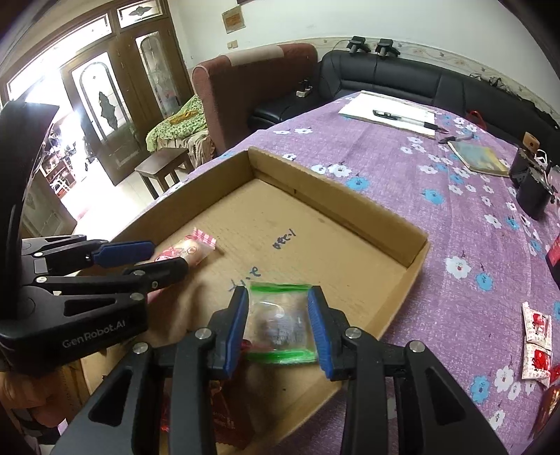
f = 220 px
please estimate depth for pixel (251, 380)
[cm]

11.1

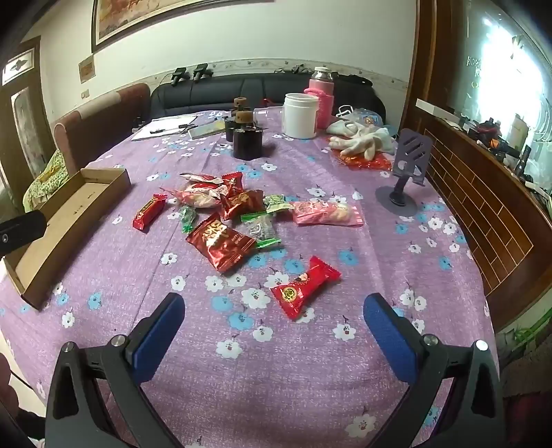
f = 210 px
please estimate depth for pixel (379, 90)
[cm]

130.0

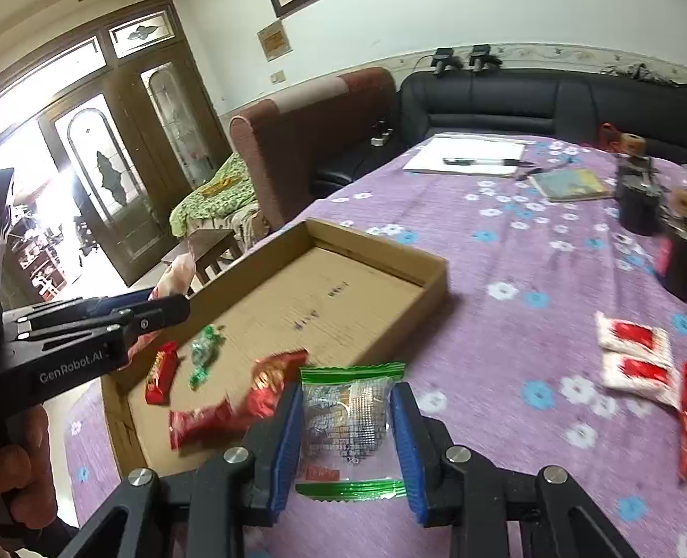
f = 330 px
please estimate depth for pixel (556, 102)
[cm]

97.9

